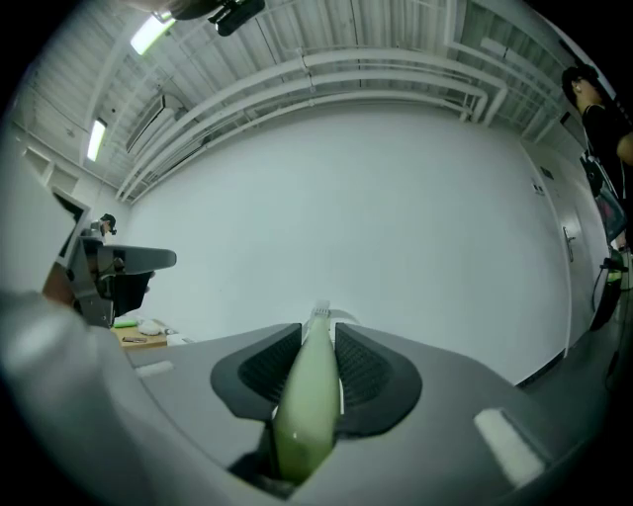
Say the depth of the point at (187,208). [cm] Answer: It's 112.1 cm away.
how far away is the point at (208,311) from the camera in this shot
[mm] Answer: Depth: 784 mm.
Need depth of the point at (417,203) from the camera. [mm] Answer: Roughly 678 mm from the viewpoint.
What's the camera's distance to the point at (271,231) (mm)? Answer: 821 mm, roughly.
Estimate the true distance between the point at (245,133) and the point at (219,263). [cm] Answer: Around 134.6 cm, point to point.
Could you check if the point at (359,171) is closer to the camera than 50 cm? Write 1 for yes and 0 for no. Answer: 0
